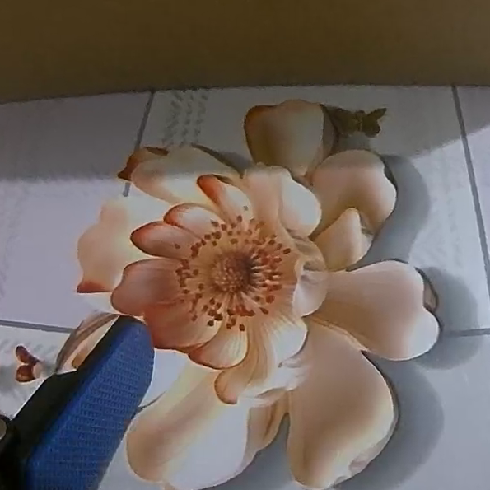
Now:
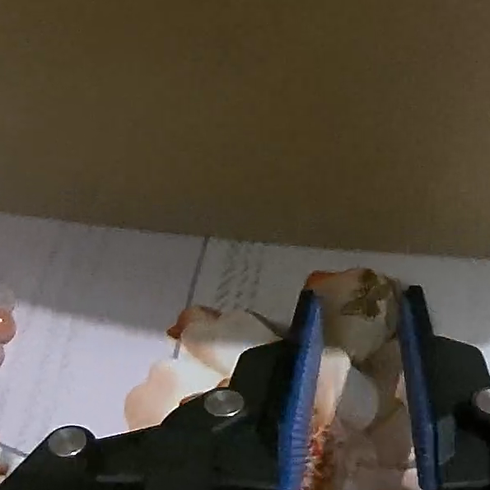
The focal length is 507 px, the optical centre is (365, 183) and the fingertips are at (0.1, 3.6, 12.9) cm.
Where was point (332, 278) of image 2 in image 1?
[271, 110]
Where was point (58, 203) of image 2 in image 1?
[7, 87]
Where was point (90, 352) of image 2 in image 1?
[41, 208]
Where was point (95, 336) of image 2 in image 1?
[46, 193]
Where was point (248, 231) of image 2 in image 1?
[190, 81]
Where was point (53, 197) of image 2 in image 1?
[3, 82]
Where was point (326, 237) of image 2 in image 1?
[263, 77]
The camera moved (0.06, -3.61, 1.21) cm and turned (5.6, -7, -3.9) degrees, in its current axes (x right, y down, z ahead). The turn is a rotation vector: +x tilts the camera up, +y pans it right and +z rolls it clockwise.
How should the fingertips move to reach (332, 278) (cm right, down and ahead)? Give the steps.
Same point in image 1: (271, 110)
Lens distortion: small
Corrected for the turn = (271, 110) rotated by (-5.6, 7, 3.9) degrees = (338, 157)
Parallax in y = 157 - 278 = -121 px
Pixels from centre = 157 - 183 = -26 px
Depth = (focal length * move down - pixels from centre * move ahead) / parallax = (507 * (-3.61) - (-26) * 1.21) / (-121) = (-1830.27 - (-31.46)) / (-121) = -1798.81 / (-121) = 14.9 cm
Right of the camera = (x - centre x) * depth / focal length = (332 - 365) * 14.9 / 507 = -1.0 cm
Down from the camera = (y - centre y) * depth / focal length = (278 - 183) * 14.9 / 507 = 2.8 cm
Offset = (right, down, depth) - fingertips = (-1.0, 2.8, 14.9) - (0.1, 3.6, 12.9) = (-1.1, -0.8, 2.0) cm
Would closing now pinch that exact spot? no
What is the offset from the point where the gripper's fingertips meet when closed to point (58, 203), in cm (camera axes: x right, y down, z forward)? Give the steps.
Same point in image 1: (7, 87)
Lens distortion: too large to triangulate
Depth ~ 15.0 cm
Right of the camera ~ -10.5 cm
Down from the camera ~ 0.7 cm
Offset = (right, down, depth) - fingertips = (-10.5, 0.7, 15.0) - (0.1, 3.6, 12.9) = (-10.6, -2.9, 2.1) cm
Would closing now pinch that exact spot? no
